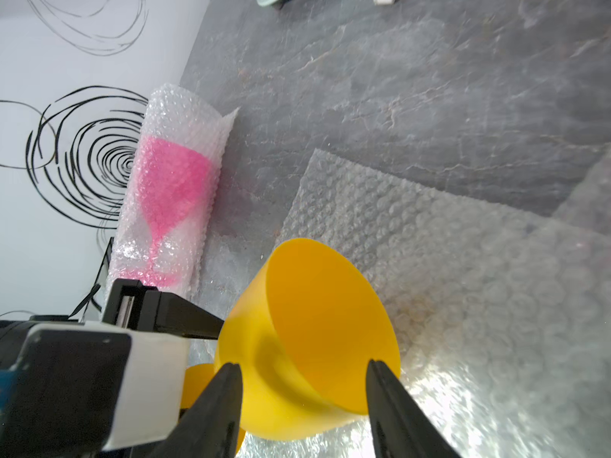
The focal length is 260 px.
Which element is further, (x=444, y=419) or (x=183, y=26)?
(x=183, y=26)

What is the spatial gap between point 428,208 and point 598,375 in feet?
0.32

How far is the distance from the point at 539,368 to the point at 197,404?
143 mm

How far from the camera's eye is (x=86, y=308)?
677mm

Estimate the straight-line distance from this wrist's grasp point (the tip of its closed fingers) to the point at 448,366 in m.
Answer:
0.09

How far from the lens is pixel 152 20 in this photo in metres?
0.54

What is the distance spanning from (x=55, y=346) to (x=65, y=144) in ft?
2.19

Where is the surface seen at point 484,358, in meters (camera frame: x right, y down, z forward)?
(0.090, 0.060, 0.129)

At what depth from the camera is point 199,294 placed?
325 millimetres

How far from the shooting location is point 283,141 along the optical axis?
27.4 centimetres

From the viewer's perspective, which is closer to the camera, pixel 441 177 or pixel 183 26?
pixel 441 177

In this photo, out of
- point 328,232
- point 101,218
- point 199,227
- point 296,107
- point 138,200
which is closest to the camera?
point 328,232

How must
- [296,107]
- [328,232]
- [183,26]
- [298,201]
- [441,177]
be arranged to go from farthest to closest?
[183,26] → [296,107] → [298,201] → [328,232] → [441,177]

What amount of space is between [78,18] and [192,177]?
462 mm

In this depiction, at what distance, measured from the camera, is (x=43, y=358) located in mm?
75

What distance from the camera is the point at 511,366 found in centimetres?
12.2

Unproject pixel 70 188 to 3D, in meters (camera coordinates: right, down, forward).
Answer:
(-0.529, -0.085, 0.571)

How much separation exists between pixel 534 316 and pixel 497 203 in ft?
0.18

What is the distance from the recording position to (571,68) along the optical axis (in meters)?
0.13

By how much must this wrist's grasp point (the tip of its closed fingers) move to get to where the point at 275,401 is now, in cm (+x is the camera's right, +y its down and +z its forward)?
(-1.2, 1.3, 0.6)

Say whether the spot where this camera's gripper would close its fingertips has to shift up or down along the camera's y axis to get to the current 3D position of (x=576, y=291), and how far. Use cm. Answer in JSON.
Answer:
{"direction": "up", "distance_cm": 2.5}

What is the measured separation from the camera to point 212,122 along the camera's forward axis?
1.076 feet

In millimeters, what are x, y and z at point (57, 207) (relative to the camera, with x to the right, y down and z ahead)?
(-557, -46, 569)

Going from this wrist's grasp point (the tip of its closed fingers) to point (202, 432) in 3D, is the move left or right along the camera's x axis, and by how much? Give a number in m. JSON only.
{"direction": "left", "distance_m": 0.026}

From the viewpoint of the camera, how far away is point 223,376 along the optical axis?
3.30 inches

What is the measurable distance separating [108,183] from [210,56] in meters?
0.38

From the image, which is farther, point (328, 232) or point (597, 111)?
point (328, 232)
